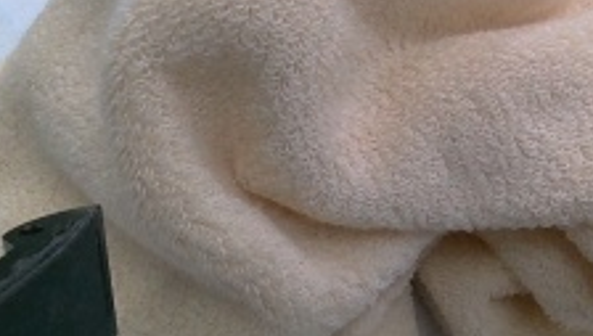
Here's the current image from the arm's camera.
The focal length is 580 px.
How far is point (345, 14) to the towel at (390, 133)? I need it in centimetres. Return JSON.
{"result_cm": 2.7}
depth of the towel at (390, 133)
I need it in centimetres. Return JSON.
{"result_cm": 12.8}
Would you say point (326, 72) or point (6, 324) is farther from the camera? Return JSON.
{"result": "point (326, 72)"}
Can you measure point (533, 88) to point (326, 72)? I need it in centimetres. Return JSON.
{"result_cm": 4.8}
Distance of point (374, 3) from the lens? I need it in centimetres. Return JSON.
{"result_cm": 12.8}
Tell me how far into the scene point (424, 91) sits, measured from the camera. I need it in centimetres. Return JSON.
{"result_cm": 13.0}
